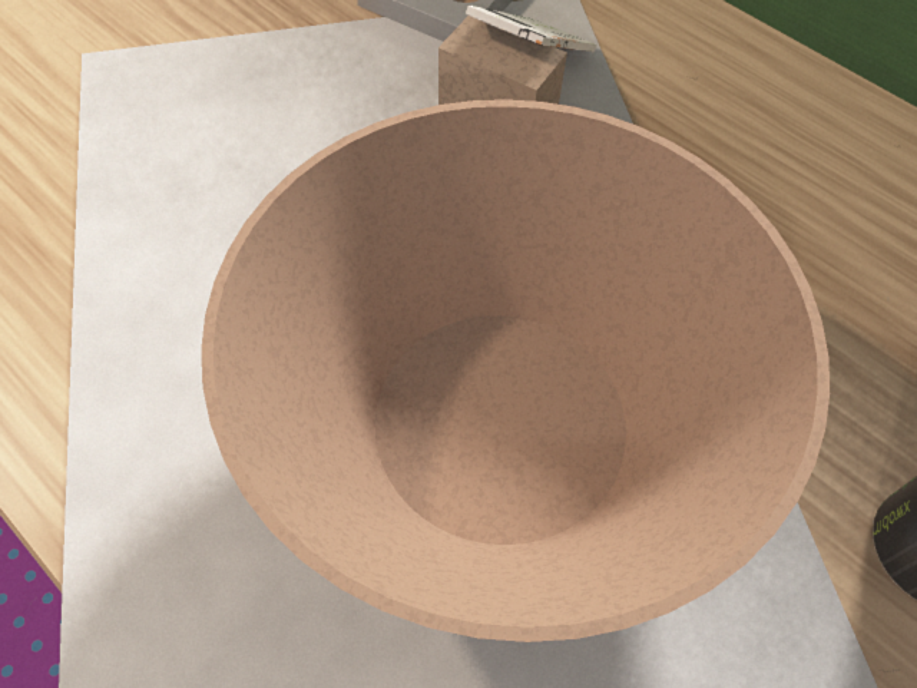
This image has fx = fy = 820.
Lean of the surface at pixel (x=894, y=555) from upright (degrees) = 0 deg
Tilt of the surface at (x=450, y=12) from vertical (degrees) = 90 deg
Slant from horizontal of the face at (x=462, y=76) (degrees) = 90 deg
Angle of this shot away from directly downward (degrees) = 31 deg
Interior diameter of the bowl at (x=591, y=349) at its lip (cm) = 21.2 cm
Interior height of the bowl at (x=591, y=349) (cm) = 8.5 cm
